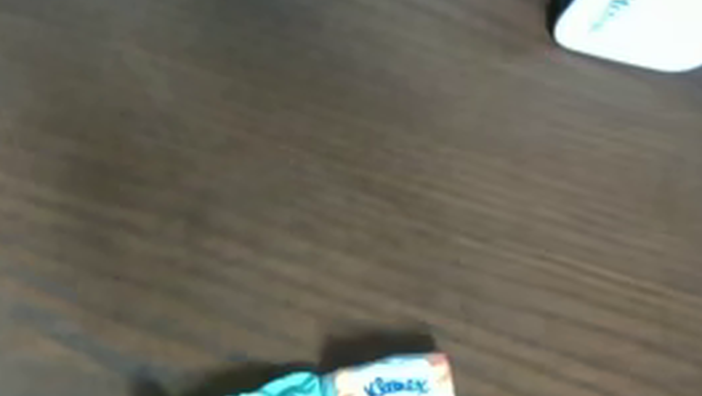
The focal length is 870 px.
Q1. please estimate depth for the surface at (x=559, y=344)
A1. The surface at (x=559, y=344) sits about 40cm away.

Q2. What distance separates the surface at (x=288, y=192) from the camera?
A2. Around 38cm.

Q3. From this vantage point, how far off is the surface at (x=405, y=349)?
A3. Somewhere near 38cm.

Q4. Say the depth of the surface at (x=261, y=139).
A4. About 38cm.

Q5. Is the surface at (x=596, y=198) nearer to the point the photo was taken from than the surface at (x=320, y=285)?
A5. No.

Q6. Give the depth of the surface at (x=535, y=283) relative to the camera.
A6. It's roughly 41cm from the lens.

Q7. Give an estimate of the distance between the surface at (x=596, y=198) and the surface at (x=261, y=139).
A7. Looks like 17cm.

